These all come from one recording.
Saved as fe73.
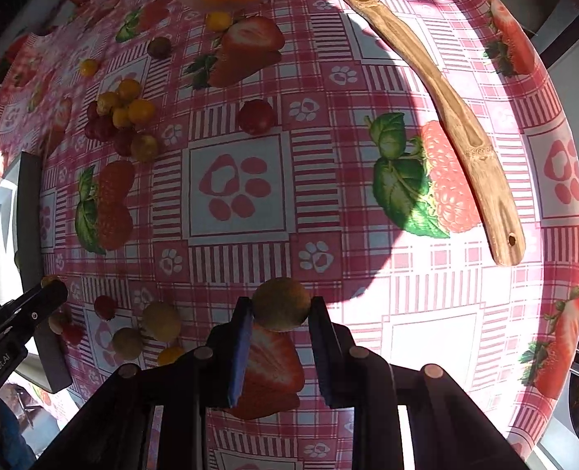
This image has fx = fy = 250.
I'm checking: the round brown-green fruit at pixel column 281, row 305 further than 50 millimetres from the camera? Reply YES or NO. YES.
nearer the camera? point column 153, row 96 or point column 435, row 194 Point column 435, row 194.
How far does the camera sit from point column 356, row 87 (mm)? 148 millimetres.
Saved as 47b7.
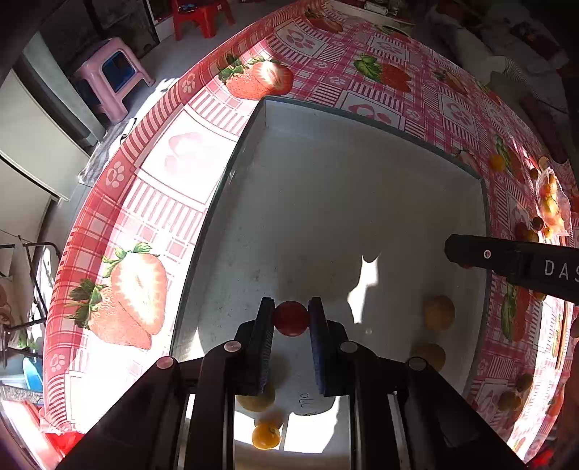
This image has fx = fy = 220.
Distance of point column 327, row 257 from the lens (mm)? 153 millimetres.
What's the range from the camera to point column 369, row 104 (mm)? 199 millimetres.
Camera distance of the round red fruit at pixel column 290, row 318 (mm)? 110 millimetres.
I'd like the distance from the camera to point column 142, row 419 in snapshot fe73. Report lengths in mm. 48 millimetres.
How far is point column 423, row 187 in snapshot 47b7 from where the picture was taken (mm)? 173 millimetres.
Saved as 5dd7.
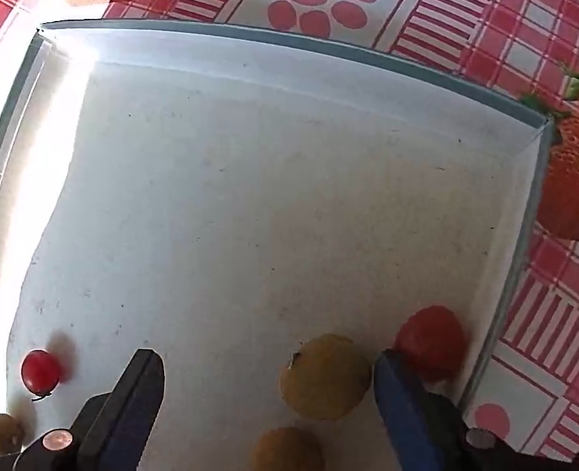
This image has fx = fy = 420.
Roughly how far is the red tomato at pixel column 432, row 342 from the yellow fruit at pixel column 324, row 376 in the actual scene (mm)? 35 millimetres.
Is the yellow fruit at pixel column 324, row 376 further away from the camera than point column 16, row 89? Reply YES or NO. NO.
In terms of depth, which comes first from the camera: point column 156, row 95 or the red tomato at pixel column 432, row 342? The red tomato at pixel column 432, row 342.
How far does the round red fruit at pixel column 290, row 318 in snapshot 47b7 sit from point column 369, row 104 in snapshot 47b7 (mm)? 229 millimetres.
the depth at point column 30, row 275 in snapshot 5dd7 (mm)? 177 millimetres.
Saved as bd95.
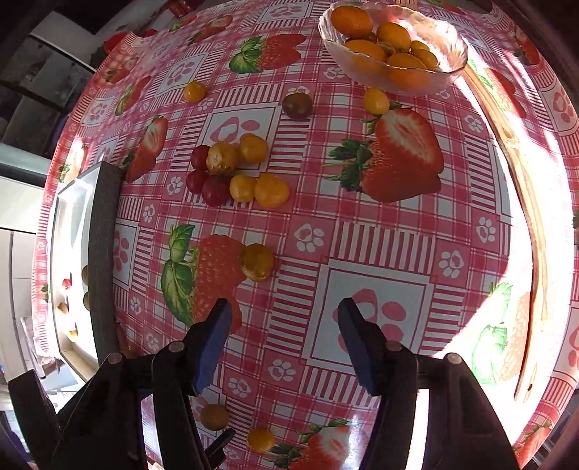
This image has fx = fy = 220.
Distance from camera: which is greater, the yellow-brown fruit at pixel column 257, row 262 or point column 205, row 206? Point column 205, row 206.
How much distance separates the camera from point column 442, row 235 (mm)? 118 millimetres.
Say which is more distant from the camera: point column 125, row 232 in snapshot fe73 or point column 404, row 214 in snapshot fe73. Point column 125, row 232 in snapshot fe73.
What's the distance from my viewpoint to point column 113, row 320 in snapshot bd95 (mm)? 192 millimetres.
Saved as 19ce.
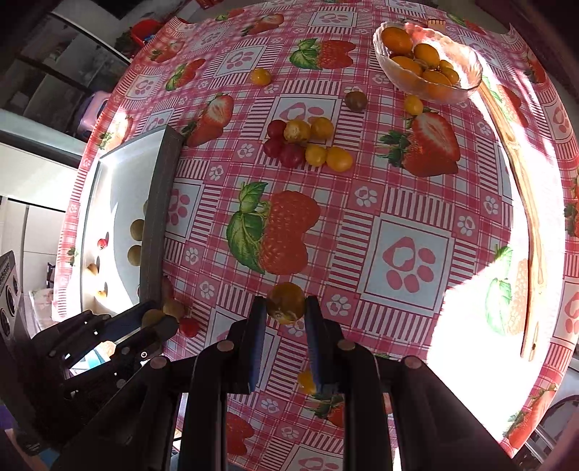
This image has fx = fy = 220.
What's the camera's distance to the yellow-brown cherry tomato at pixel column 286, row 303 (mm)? 118 millimetres.
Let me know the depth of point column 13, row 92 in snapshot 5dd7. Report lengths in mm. 153 millimetres.
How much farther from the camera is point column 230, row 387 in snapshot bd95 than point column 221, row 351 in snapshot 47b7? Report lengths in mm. 77 millimetres.
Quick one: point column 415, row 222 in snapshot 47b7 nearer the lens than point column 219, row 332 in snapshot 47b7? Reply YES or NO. NO.
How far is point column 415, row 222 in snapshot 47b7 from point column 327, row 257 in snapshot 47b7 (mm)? 83 millimetres.
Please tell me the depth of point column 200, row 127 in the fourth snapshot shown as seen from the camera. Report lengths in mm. 182 millimetres.
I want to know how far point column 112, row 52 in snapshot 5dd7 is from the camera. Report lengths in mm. 161 millimetres.
